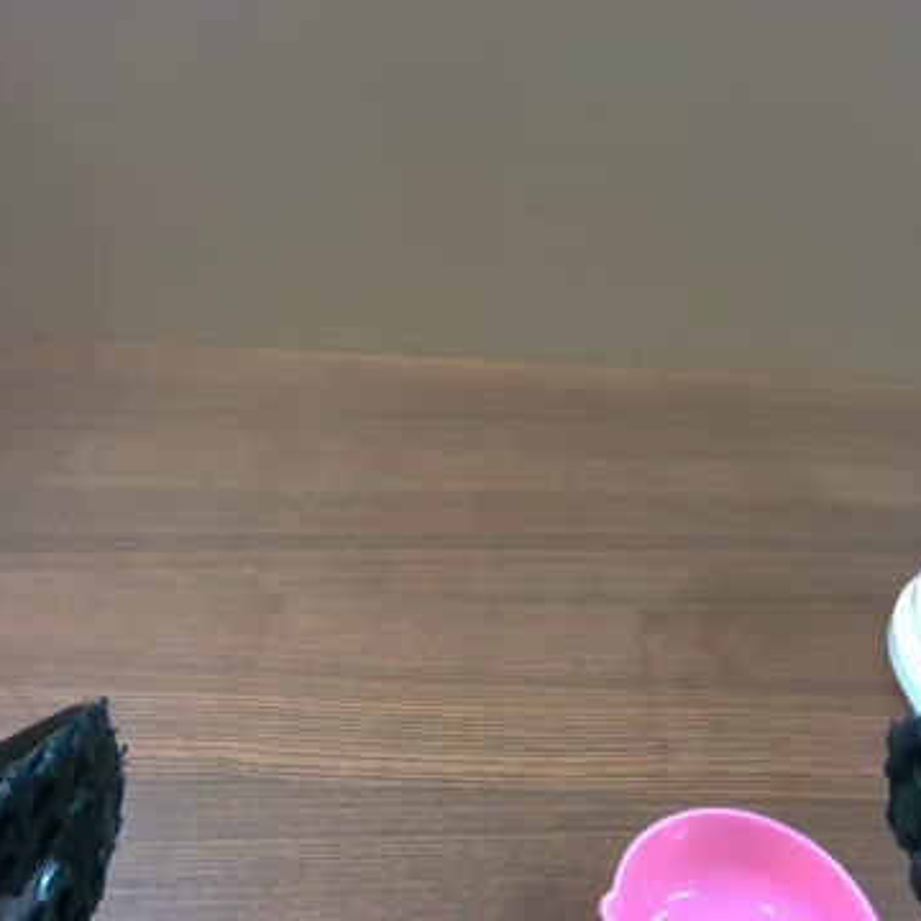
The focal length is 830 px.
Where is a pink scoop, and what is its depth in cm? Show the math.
Pixel: (720, 865)
Edge pixels: (620, 864), (840, 864)
Size in pixels = 840 - 620 = 220 px
Actual size ≈ 6.4 cm
Depth = focal length * actual size / size in pixels = 830 * 6.4 / 220 = 24.1 cm
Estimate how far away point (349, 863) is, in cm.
26.6
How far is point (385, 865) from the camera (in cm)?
26.6
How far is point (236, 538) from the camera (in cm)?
41.0
